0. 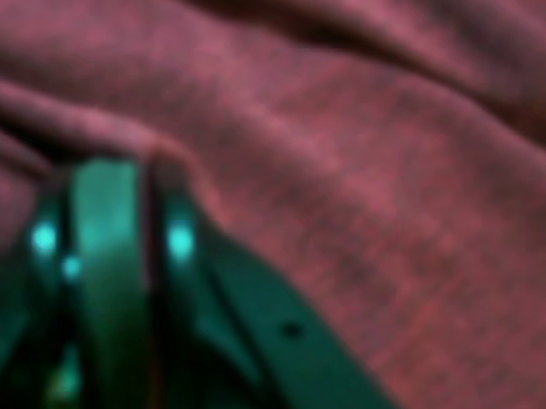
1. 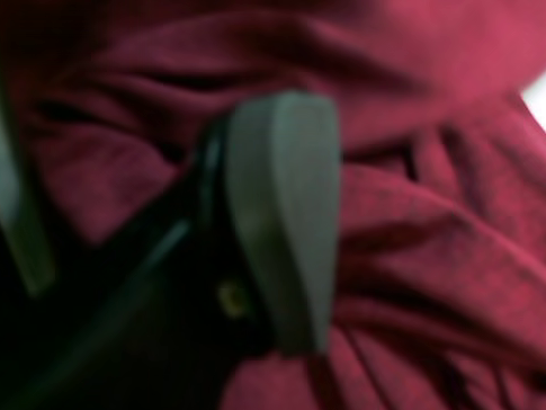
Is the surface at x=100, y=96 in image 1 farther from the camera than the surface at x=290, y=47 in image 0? yes
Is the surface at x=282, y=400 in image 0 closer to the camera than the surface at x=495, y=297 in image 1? yes
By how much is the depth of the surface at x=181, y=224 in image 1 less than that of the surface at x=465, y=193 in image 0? 10.3 cm
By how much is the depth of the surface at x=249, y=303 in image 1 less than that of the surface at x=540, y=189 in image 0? 9.8 cm
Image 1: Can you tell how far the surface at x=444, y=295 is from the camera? 17.6 cm
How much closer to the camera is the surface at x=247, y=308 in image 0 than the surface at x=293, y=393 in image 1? 10.2 cm
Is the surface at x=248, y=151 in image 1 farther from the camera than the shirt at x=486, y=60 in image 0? no
